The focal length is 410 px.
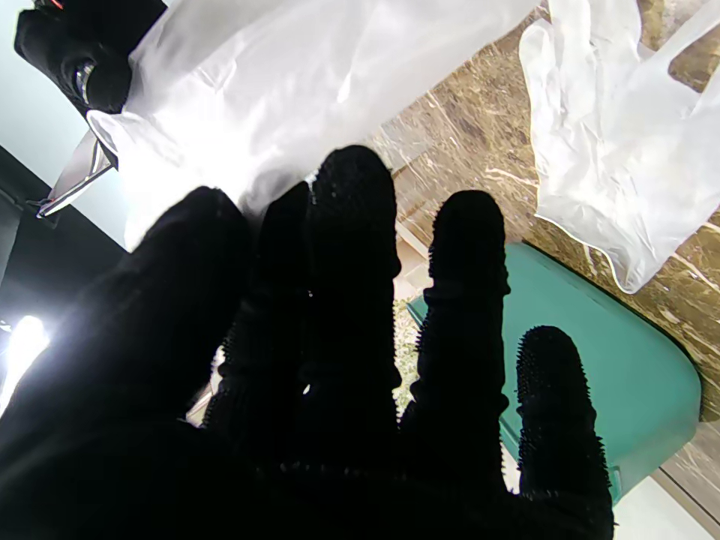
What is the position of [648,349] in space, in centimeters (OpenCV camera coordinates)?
(22.0, 6.2, 33.2)

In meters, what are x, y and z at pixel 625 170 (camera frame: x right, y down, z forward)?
(0.160, -0.060, 0.263)

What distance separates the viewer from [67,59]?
0.476 feet

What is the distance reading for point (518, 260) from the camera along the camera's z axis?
436 mm

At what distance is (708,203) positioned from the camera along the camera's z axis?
0.752 feet

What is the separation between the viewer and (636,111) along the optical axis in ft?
0.76

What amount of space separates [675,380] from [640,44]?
0.25 m

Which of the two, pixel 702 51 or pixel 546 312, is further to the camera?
pixel 546 312

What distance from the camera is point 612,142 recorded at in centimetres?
25.8

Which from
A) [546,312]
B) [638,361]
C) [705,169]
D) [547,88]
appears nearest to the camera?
[705,169]

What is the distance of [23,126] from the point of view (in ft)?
9.12

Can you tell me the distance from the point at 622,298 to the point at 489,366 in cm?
30.4

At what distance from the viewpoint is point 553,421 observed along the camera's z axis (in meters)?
0.12

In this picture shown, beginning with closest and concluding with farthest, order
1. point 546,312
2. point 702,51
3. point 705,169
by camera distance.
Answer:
point 702,51
point 705,169
point 546,312

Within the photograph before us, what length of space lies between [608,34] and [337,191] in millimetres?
209

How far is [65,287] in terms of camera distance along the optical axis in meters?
2.88

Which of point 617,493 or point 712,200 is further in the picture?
point 617,493

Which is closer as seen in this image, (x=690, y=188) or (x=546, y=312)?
(x=690, y=188)

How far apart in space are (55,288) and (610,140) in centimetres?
353.3

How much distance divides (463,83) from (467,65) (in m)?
0.02

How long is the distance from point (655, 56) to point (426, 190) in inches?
15.83

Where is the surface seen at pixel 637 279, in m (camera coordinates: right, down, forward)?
(0.186, 0.007, 0.293)

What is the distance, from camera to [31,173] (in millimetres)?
2983
